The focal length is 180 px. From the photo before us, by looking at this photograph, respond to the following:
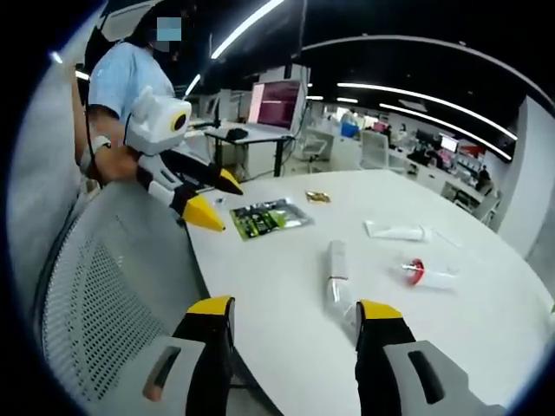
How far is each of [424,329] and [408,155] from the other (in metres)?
2.695

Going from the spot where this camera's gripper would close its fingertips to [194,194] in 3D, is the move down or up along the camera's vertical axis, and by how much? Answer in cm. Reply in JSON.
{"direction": "up", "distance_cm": 8.0}

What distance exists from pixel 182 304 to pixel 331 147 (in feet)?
10.311

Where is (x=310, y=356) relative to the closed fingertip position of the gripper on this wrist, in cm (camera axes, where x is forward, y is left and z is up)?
(3.0, -1.2, -9.8)

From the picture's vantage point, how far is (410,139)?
3972 mm

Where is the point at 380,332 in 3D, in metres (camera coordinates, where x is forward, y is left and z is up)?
(0.066, -0.043, -0.054)

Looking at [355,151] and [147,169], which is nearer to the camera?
[147,169]

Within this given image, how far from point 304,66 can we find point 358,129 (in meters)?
2.875

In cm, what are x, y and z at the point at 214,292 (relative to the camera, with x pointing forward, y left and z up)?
(21.6, 9.9, -10.1)

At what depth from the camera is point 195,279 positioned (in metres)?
0.234

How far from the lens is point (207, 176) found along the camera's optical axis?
241 millimetres

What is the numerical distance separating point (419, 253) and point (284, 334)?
1.112ft

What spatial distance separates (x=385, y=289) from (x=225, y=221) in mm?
323

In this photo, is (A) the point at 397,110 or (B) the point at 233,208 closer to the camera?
(B) the point at 233,208

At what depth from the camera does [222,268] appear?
0.840 feet

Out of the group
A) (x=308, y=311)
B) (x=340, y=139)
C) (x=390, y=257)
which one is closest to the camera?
(x=308, y=311)

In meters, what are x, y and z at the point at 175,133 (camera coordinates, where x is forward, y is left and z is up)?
(0.176, 0.139, 0.102)

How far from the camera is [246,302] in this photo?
21.2 centimetres

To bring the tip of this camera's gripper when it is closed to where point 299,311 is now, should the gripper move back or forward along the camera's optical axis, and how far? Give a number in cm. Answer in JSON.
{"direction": "forward", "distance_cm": 8.3}

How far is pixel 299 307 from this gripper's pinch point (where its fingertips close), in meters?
0.107

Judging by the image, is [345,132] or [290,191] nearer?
[290,191]

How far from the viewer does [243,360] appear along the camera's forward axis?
0.145 metres

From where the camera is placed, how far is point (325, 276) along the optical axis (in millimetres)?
266

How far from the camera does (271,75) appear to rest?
3.590m

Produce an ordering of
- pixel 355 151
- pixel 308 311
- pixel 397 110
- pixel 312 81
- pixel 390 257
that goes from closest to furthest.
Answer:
pixel 308 311 → pixel 390 257 → pixel 355 151 → pixel 397 110 → pixel 312 81

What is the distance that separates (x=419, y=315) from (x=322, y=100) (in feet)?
19.130

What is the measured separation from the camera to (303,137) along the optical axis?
2.898 m
